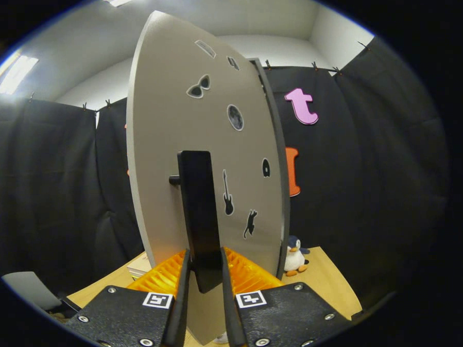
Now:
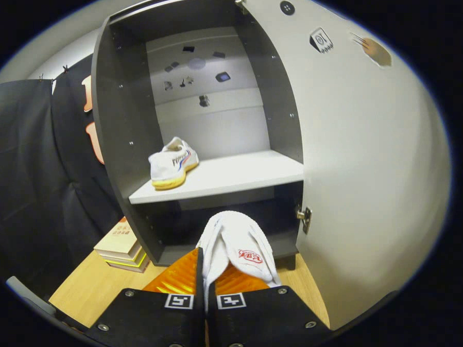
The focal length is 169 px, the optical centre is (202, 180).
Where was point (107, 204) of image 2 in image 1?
[136, 234]
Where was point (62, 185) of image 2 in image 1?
[99, 211]
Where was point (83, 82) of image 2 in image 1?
[125, 125]
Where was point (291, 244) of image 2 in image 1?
hidden
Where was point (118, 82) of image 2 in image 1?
hidden
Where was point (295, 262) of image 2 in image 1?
hidden
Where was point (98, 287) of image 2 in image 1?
hidden
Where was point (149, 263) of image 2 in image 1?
hidden
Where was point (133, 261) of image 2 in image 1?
hidden
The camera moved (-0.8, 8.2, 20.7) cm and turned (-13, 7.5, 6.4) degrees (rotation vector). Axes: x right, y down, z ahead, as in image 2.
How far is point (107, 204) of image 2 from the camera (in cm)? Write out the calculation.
Same point in image 1: (136, 234)
Lens distortion: too large to triangulate
Depth ≈ 81.4 cm
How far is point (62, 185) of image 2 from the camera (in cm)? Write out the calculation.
Same point in image 1: (99, 211)
Lens distortion: too large to triangulate
Depth ≈ 73.0 cm
